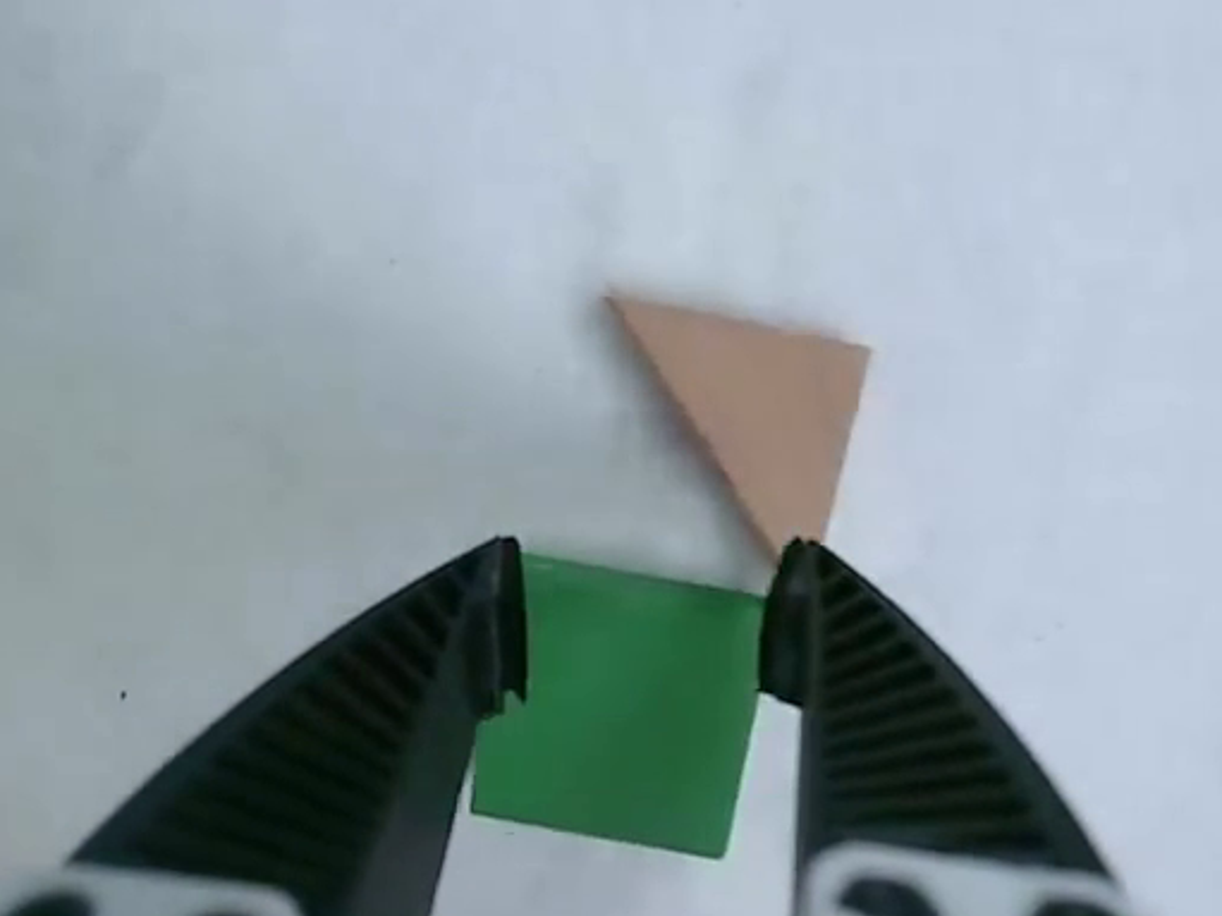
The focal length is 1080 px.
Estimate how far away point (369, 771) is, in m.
0.092
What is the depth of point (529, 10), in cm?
13.6
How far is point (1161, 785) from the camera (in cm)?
15.3
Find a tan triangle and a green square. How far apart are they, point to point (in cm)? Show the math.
Tan triangle: at (756, 400), depth: about 13.9 cm
Green square: at (613, 699), depth: about 14.3 cm
Gap across the image: about 4.4 cm
Depth gap = 14.3 - 13.9 = 0.4 cm
Total distance = sqrt(gap across the image^2 + depth gap^2) = sqrt(4.4^2 + 0.4^2) = 4.4 cm
